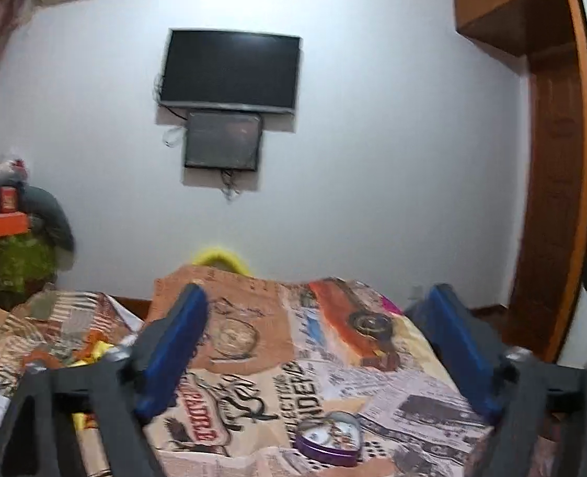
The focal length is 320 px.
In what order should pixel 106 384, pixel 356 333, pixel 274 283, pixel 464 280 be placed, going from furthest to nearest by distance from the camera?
pixel 464 280
pixel 274 283
pixel 356 333
pixel 106 384

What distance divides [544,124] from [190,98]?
224.5cm

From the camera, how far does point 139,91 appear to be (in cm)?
145.6

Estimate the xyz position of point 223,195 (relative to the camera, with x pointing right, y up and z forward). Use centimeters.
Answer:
(-36.5, 22.0, 164.2)

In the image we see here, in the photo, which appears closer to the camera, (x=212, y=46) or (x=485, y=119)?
(x=212, y=46)

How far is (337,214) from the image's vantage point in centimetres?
174.9

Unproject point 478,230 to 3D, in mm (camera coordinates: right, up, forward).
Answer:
(1242, 26, 1919)

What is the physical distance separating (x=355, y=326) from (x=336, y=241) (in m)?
0.866

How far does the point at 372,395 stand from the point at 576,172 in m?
1.892

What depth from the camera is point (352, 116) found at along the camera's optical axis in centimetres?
164.4

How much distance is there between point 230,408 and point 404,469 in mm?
303

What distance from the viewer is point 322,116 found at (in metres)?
1.624

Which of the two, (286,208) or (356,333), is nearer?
(356,333)

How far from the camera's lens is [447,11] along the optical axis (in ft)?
5.138

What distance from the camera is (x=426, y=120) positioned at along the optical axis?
1.706 meters

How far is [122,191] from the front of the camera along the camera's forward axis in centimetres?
155.1

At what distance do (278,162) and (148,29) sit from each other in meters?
1.093

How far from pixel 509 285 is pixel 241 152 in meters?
2.087

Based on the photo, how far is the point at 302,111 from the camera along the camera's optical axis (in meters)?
1.602

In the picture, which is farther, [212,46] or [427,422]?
[212,46]

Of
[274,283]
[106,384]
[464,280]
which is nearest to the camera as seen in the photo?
[106,384]

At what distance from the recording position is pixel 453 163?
178.8 centimetres

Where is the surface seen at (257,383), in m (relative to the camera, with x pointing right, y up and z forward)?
(-0.075, -0.289, 0.590)
